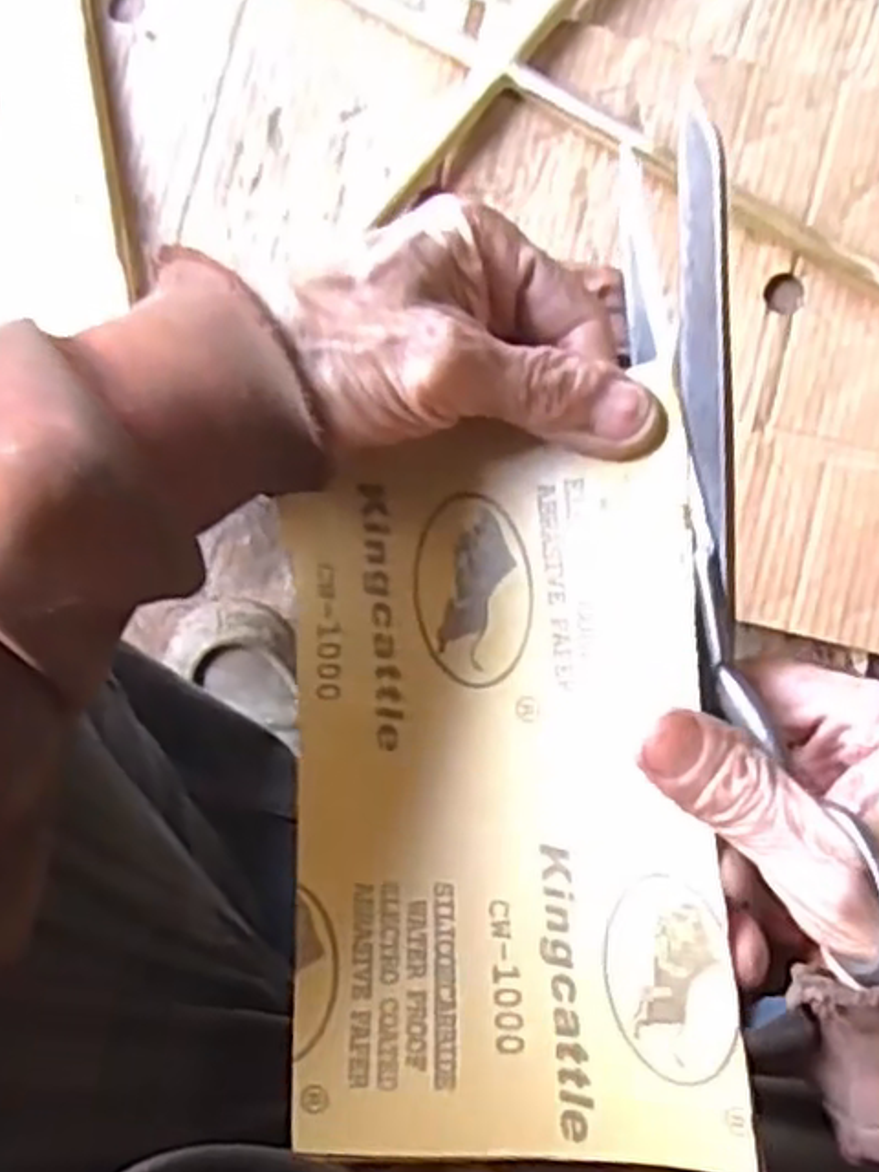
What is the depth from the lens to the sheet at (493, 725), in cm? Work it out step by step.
Edge pixels: (659, 367), (664, 1169)
Physical span across the view ≈ 23.5 cm
Apparent span = √((664 − 659)² + (1169 − 367)²) = 802 px
Focal length ≈ 1130 px
Distance from the camera = focal length × physical span ÷ apparent span = 1130 × 23.5 ÷ 802 = 33.1 cm
